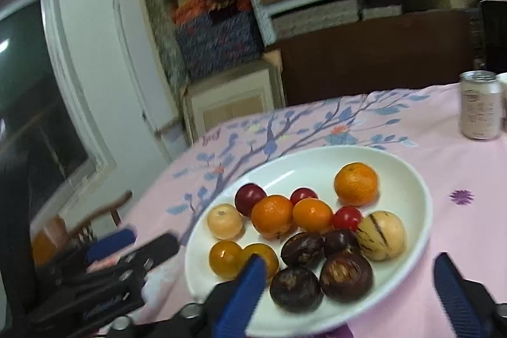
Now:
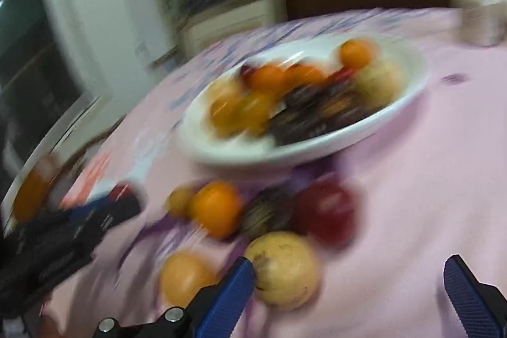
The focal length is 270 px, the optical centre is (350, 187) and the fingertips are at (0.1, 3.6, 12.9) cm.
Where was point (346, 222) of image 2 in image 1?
out of view
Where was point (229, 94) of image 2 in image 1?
[231, 224]
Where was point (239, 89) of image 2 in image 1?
[240, 218]
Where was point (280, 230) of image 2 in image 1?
out of view
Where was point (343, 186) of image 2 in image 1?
out of view
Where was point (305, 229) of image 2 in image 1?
out of view
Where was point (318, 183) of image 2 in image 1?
out of view
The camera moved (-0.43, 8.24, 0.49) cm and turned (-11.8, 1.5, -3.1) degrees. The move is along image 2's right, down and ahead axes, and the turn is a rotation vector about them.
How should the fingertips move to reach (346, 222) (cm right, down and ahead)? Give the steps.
In image 1: out of view, so can't triangulate
Depth by eye ≈ 13.9 cm
Right of the camera = (x − centre x) × depth / focal length = (346 − 350) × 13.9 / 270 = -0.2 cm
Down from the camera = (y − centre y) × depth / focal length = (222 − 187) × 13.9 / 270 = 1.8 cm
Offset = (right, down, depth) − fingertips = (-0.2, 1.8, 13.9) − (0.1, 3.6, 12.9) = (-0.3, -1.8, 1.0) cm
Between the fingers? maybe
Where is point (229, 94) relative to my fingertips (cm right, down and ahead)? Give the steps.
In image 1: (231, 224)
Lens distortion: too large to triangulate
Depth by eye ≈ 26.4 cm
Right of the camera ≈ -13.3 cm
Down from the camera ≈ -10.3 cm
Offset = (right, down, depth) − fingertips = (-13.3, -10.3, 26.4) − (0.1, 3.6, 12.9) = (-13.4, -13.9, 13.5) cm
Between the fingers? no
